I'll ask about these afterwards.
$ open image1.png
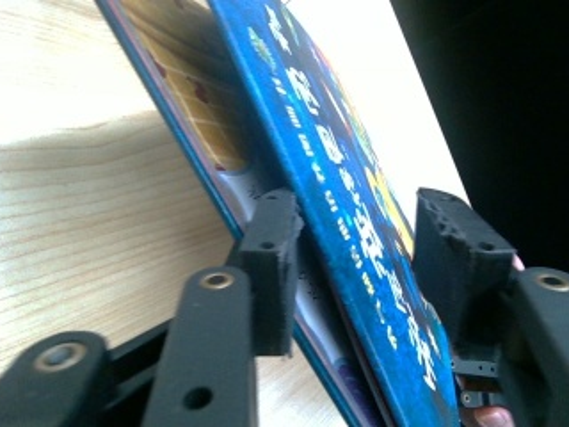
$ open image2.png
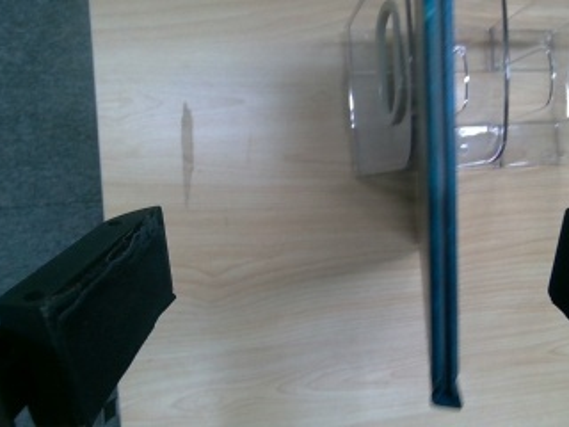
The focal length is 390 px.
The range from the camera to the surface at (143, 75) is 35cm.
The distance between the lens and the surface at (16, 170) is 97cm.
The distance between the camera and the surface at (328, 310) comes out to 38cm.
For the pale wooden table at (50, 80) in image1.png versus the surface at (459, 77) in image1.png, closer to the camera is the pale wooden table at (50, 80) in image1.png.
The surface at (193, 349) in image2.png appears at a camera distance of 37cm.
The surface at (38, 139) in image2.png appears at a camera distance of 97cm.
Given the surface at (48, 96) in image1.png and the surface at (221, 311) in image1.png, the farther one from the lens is the surface at (48, 96) in image1.png.
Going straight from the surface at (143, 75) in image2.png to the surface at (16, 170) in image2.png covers 80cm.
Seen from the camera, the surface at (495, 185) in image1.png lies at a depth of 104cm.
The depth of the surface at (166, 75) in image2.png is 35cm.
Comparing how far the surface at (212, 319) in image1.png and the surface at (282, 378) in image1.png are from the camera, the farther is the surface at (282, 378) in image1.png.
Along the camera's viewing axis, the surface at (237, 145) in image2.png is 36cm out.
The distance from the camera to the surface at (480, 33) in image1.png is 102cm.
